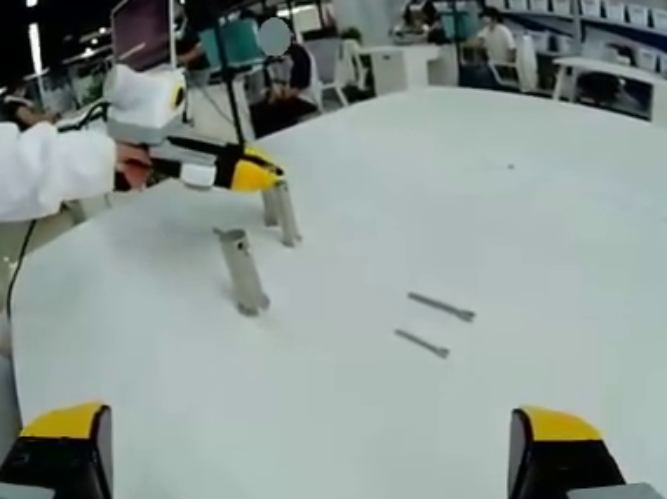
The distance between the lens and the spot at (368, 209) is 40 centimeters.
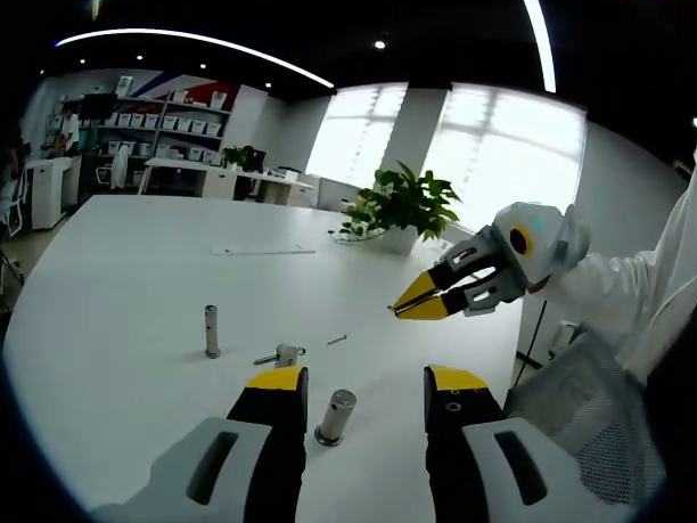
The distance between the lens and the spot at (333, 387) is 25 centimeters.
